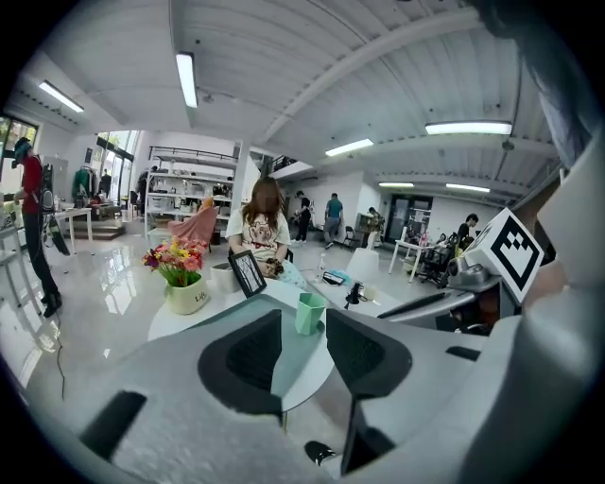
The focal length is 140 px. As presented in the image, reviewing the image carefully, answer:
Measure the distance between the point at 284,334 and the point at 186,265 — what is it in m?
0.275

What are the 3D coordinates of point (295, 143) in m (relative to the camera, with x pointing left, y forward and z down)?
(0.200, 3.415, -2.666)

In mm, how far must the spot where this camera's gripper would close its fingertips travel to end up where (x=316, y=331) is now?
281

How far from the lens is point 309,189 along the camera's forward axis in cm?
588.5

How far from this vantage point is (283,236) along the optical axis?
1.100 meters

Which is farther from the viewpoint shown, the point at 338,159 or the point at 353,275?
the point at 338,159

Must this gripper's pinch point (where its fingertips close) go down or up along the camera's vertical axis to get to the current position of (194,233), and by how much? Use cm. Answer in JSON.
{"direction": "up", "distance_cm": 17.6}

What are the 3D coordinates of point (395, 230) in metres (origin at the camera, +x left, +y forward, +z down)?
(-3.840, 5.303, -0.473)

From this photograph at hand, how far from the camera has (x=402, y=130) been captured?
1993 millimetres

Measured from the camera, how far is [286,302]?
17.35 inches

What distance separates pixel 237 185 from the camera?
3.139 metres

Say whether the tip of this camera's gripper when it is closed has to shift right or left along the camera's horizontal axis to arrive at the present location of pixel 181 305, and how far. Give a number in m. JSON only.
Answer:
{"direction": "left", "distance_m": 0.316}

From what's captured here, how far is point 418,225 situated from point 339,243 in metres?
2.638

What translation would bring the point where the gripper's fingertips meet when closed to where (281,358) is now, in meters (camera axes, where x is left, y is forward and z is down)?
(0.052, 0.130, 0.185)

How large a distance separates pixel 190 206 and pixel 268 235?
9.135ft

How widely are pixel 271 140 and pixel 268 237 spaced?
3640 mm

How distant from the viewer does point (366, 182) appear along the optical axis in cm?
448.6

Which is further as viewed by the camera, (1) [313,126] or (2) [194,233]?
(1) [313,126]

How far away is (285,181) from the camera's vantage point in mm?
6124

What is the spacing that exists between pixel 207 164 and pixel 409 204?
697.5 cm

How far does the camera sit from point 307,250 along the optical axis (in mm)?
3659

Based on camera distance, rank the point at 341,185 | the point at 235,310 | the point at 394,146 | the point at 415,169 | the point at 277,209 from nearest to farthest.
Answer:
the point at 235,310
the point at 277,209
the point at 394,146
the point at 415,169
the point at 341,185

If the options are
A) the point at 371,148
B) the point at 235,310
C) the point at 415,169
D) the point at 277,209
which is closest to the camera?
the point at 235,310

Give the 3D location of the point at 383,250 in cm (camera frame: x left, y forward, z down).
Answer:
(-294.9, 482.6, 34.6)

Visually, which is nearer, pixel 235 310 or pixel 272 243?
pixel 235 310

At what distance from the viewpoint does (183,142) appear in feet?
9.462

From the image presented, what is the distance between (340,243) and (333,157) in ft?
9.365
